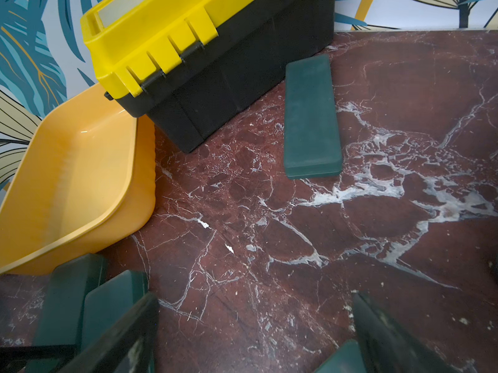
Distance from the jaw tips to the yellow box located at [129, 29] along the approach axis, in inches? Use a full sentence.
Counting only the direction the gripper points, the yellow box located at [129, 29] is ahead of the jaw tips by 7.9 in.
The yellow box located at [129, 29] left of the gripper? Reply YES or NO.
YES
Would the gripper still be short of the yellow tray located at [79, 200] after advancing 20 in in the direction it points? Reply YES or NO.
NO
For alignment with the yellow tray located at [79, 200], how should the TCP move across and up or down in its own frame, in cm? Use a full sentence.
The sideways and vertical offset from the gripper's axis to the yellow tray located at [79, 200] is 32.6 cm to the left and 11.1 cm down.
